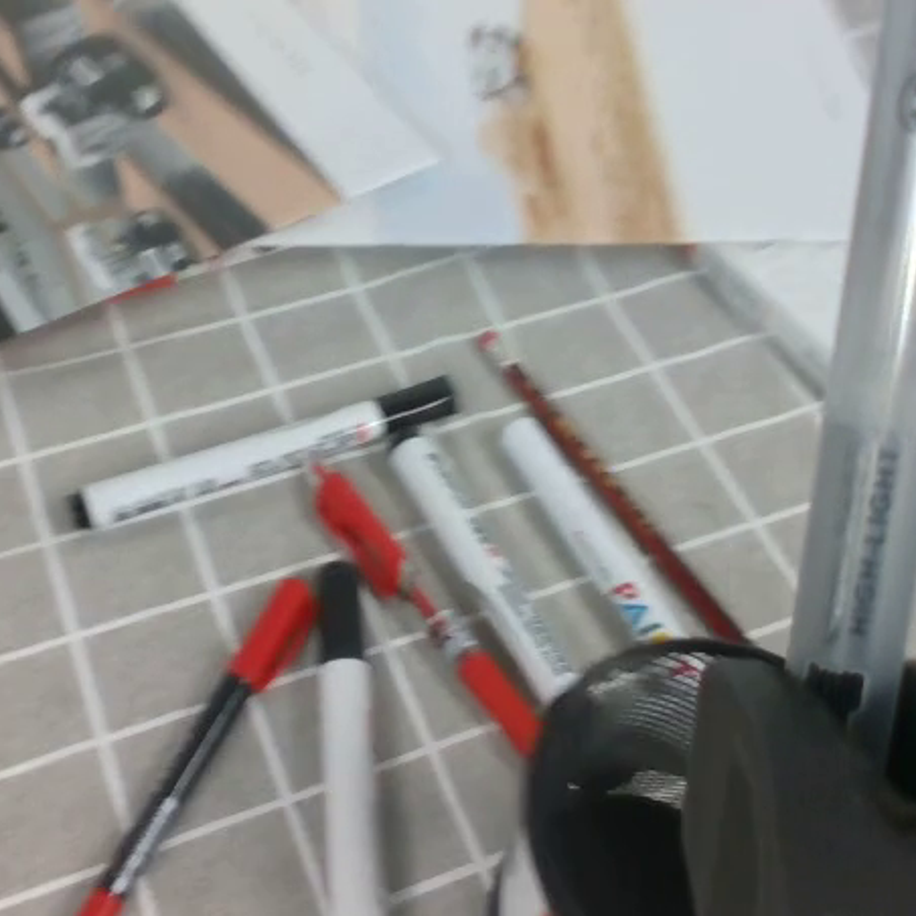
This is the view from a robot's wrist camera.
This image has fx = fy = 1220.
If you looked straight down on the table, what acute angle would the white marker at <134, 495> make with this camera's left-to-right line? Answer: 26 deg
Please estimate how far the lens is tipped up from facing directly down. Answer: 37 deg
